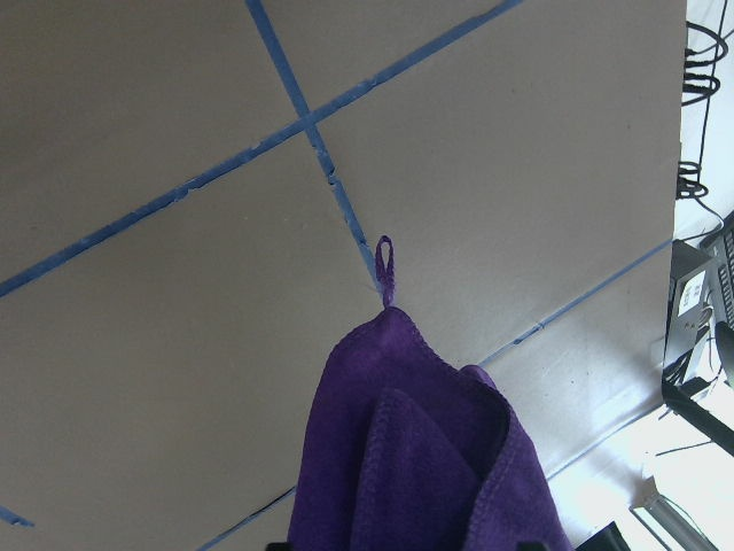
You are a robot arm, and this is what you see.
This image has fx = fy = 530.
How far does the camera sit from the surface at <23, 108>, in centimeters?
32.7 centimeters
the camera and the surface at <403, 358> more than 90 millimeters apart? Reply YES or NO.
YES
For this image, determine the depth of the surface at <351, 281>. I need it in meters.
0.517 meters
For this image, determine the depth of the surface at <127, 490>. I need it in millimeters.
526 millimeters
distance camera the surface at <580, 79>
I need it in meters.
0.516 meters
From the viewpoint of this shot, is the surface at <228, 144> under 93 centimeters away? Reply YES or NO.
YES
